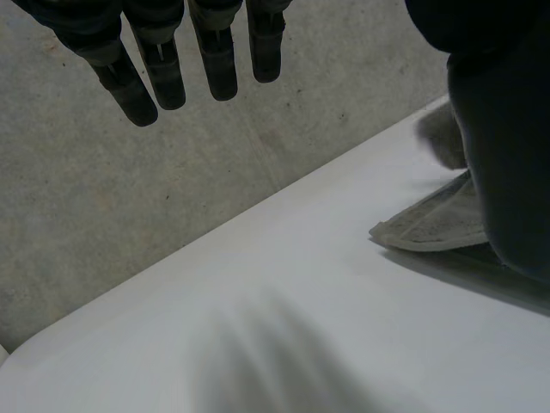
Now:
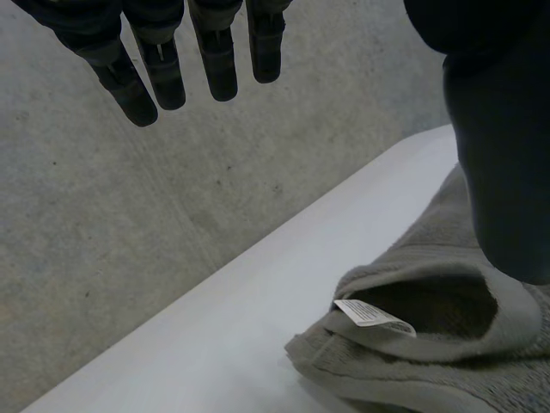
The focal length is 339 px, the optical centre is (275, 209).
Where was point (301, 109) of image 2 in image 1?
[375, 36]
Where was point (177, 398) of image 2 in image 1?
[264, 273]
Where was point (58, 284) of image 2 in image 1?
[144, 184]
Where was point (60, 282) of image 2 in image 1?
[146, 183]
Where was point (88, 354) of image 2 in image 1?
[167, 249]
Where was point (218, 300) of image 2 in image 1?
[288, 209]
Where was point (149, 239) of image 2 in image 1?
[222, 153]
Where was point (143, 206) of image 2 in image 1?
[218, 120]
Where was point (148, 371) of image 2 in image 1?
[229, 258]
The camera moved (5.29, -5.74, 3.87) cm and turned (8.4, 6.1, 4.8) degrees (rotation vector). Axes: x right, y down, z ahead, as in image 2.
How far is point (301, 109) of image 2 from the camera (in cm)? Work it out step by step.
Match in image 1: (375, 36)
Lens distortion: small
Corrected for the turn = (375, 36) rotated by (-8.4, -6.1, -4.8) degrees = (321, 92)
Shift in x = 321 − 301 = 20 px
Pixels from centre = 321 − 275 = 46 px
Depth = (focal length × move right − pixels from centre × move ahead) / shift = (339 × 5.29 − 46 × 3.87) / 20 = (1793.31 − 178.02) / 20 = 1615.29 / 20 = 80.8 cm
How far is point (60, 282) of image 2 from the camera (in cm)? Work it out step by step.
Match in image 1: (146, 183)
Lens distortion: small
Corrected for the turn = (146, 183) rotated by (-8.4, -6.1, -4.8) degrees = (103, 246)
Shift in x = 103 − 60 = 43 px
Pixels from centre = 103 − 275 = -172 px
Depth = (focal length × move right − pixels from centre × move ahead) / shift = (339 × 5.29 − (-172) × 3.87) / 43 = (1793.31 − (-665.64)) / 43 = 2458.95 / 43 = 57.2 cm
